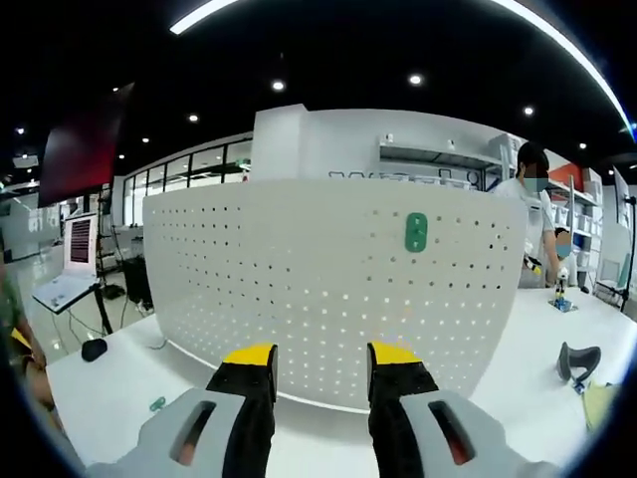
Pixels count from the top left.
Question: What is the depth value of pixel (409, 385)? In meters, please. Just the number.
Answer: 0.062

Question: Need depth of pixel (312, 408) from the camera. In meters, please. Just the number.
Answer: 0.294

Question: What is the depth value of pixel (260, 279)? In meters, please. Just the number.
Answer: 0.288

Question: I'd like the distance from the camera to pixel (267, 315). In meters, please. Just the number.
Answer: 0.295

